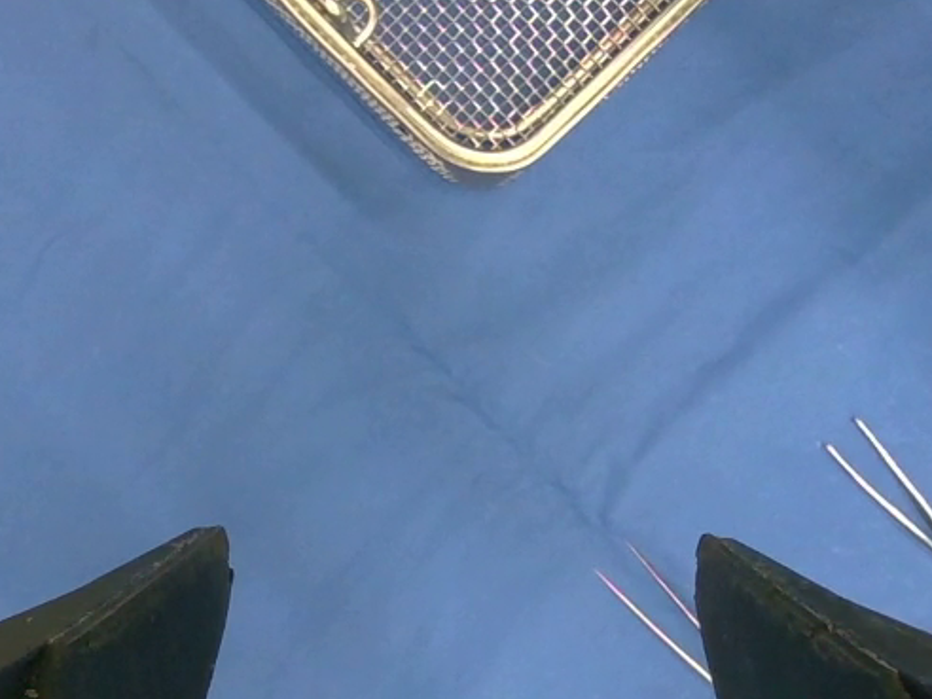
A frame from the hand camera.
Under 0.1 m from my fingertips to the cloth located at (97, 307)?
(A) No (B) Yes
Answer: (A)
